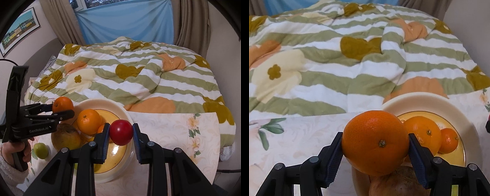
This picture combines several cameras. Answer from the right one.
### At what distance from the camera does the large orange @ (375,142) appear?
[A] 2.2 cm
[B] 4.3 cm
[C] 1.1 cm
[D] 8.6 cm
[D] 8.6 cm

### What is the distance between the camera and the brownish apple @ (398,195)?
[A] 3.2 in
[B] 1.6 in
[A] 3.2 in

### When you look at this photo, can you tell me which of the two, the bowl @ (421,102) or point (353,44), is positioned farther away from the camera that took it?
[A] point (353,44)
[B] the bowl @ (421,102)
[A] point (353,44)

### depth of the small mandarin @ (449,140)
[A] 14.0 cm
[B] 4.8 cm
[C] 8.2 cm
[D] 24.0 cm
[A] 14.0 cm

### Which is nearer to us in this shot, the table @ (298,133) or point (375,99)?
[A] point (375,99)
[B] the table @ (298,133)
[B] the table @ (298,133)

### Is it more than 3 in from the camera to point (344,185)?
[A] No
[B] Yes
[B] Yes

